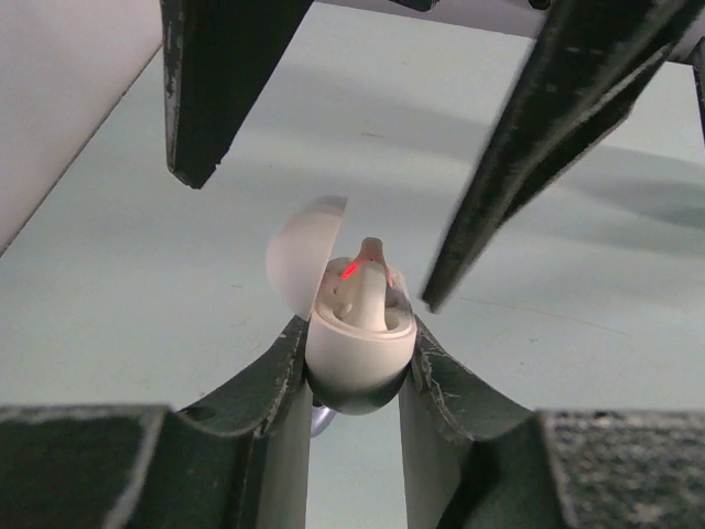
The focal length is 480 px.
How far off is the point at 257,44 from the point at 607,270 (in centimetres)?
44.3

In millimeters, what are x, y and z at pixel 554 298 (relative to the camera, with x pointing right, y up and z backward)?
(194, -32, -449)

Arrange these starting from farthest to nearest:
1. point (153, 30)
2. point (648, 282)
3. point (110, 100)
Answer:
point (153, 30) → point (110, 100) → point (648, 282)

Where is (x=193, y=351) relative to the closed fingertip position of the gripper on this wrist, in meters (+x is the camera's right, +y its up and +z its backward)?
(-0.144, -0.058, -0.275)

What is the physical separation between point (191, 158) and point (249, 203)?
391mm

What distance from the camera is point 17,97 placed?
467mm

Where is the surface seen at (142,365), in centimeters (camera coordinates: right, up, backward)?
(-18.3, -8.8, -41.8)

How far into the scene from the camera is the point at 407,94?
597 mm

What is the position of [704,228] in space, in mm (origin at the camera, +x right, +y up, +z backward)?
(376, 38, -491)

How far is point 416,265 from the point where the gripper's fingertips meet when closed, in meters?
0.325

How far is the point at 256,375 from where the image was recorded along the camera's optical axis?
0.313 feet

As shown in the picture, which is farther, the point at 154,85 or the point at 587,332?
the point at 154,85

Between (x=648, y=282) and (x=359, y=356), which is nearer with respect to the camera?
(x=359, y=356)

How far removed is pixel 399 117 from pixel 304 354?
20.17 inches

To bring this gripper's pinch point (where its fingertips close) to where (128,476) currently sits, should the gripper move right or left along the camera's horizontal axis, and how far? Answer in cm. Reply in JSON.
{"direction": "left", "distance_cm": 1.9}

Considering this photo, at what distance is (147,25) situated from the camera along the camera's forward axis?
0.621 metres

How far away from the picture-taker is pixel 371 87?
60.3 centimetres

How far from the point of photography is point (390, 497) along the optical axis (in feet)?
1.186

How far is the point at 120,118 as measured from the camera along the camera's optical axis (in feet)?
1.891

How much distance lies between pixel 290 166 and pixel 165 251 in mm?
162

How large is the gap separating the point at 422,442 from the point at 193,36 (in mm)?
100

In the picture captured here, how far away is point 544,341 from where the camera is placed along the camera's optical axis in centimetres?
42.7

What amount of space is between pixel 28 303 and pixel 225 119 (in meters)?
0.424

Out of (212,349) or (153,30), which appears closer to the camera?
(212,349)

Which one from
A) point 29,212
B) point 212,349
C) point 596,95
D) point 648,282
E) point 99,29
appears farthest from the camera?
point 99,29

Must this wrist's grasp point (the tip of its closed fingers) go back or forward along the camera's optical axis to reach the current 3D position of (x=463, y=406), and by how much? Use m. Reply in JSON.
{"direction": "back", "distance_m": 0.071}

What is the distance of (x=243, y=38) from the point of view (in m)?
0.123
